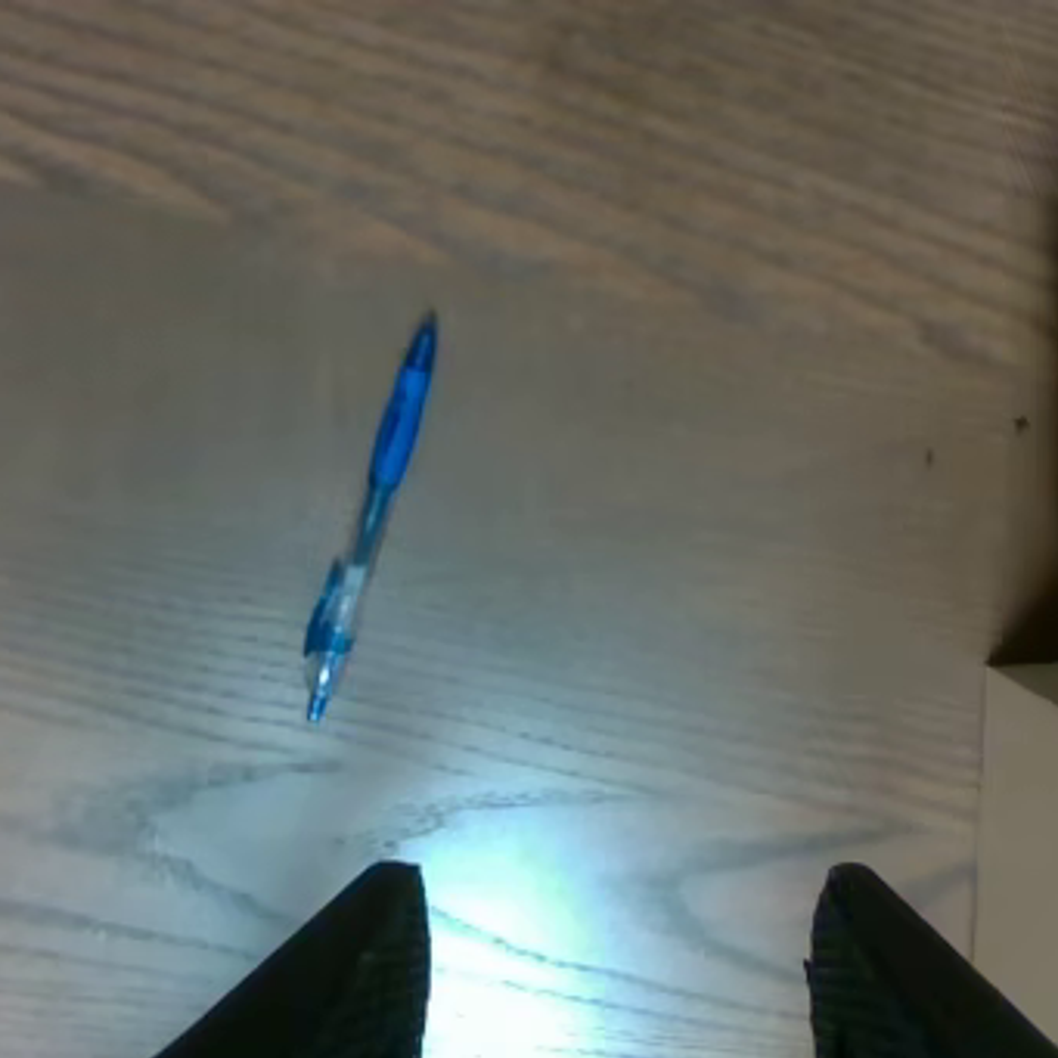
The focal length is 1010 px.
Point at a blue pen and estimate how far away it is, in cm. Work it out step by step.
Position in the image: (376, 529)
Opposite edges: (307, 707), (431, 313)
Size in pixels = sqrt((431 - 307)^2 + (707 - 313)^2) = 413 px
True size: about 14.5 cm
Depth = focal length * true size / size in pixels = 1010 * 14.5 / 413 = 35.5 cm
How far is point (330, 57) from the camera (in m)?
0.325
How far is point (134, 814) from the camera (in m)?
0.360
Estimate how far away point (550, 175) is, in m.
0.341
